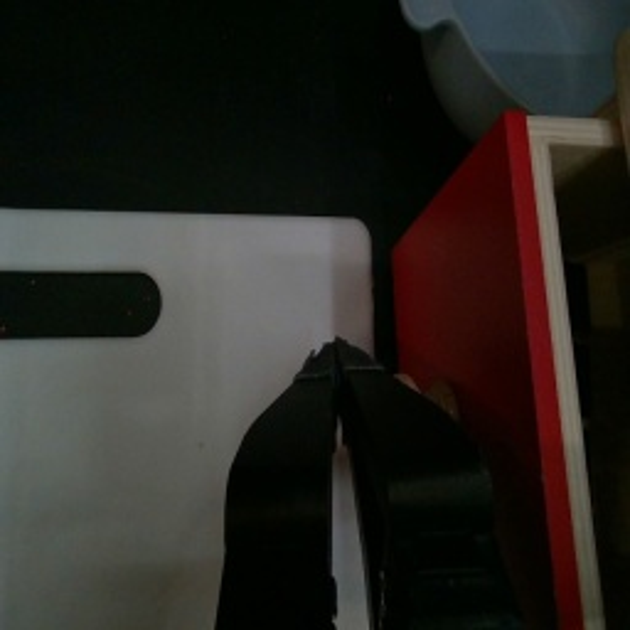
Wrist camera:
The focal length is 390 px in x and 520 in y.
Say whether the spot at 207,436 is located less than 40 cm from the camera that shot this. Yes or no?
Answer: yes
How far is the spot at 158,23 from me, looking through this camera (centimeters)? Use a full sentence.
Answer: The spot at 158,23 is at a depth of 19.9 cm.
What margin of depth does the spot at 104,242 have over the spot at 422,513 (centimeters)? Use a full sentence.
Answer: The difference in camera distance, the spot at 104,242 minus the spot at 422,513, is 10.3 cm.
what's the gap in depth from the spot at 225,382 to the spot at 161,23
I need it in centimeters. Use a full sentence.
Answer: Along the viewing axis, the spot at 161,23 lies beyond the spot at 225,382 by 2.7 cm.
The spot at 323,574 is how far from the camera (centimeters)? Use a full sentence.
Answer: The camera depth at the spot at 323,574 is 6.9 cm.
